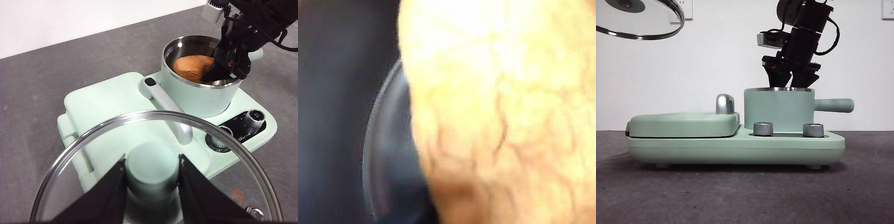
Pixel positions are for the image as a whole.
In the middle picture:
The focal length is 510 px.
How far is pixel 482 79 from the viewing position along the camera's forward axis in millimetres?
98

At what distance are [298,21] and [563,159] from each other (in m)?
0.07

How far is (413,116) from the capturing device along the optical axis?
105 millimetres

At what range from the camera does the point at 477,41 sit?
101 mm

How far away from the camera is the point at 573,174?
0.309 feet

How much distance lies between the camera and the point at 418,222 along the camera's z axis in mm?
109

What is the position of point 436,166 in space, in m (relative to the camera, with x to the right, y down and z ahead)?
(-0.002, 0.011, 0.102)

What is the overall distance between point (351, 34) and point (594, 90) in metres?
0.07

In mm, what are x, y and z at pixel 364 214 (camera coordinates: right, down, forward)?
(-23, 30, 159)

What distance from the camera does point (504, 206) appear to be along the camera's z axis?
0.10 metres

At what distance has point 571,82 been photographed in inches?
3.80

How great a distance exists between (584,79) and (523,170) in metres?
0.02

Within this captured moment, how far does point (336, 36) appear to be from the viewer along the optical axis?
0.13 m
